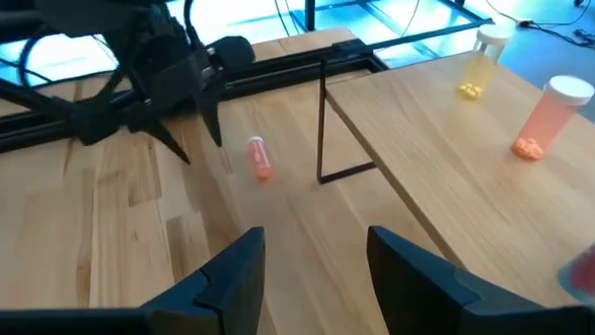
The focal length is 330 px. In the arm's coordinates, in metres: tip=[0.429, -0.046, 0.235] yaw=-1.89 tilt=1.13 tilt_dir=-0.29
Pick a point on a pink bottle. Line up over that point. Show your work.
Pink bottle: at (569, 92)
Spot straight below the gripper: below the picture
Gap right in the picture ~ 0.174 m
Gap up in the picture ~ 0.133 m
Picture right, in the arm's axes = (cos(yaw), sin(yaw)) = (cos(-1.89), sin(-1.89)) = (-0.314, -0.949)
Picture up, in the arm's axes = (-sin(yaw), cos(yaw)) = (0.949, -0.314)
Move = gap right * picture right + gap up * picture up = 0.174 * (-0.314, -0.949) + 0.133 * (0.949, -0.314) = (0.072, -0.207) m
New position = tip + move = (0.429, -0.046) + (0.072, -0.207) = (0.501, -0.253) m
Distance to move = sqrt(0.072**2 + (-0.207)**2) = 0.219 m
Lined up before the move (within 0.02 m)? 0.219 >= 0.02, so no
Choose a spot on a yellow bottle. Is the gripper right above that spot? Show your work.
Yellow bottle: at (494, 36)
Spot straight below the gripper: below the picture
Gap right in the picture ~ 0.158 m
Gap up in the picture ~ 0.217 m
Picture right, in the arm's axes = (cos(yaw), sin(yaw)) = (cos(-1.89), sin(-1.89)) = (-0.314, -0.949)
Picture up, in the arm's axes = (-sin(yaw), cos(yaw)) = (0.949, -0.314)
Move = gap right * picture right + gap up * picture up = 0.158 * (-0.314, -0.949) + 0.217 * (0.949, -0.314) = (0.156, -0.218) m
New position = tip + move = (0.429, -0.046) + (0.156, -0.218) = (0.585, -0.264) m
Distance to move = sqrt(0.156**2 + (-0.218)**2) = 0.268 m
Lined up (within 0.02 m)? 0.268 >= 0.02, so no
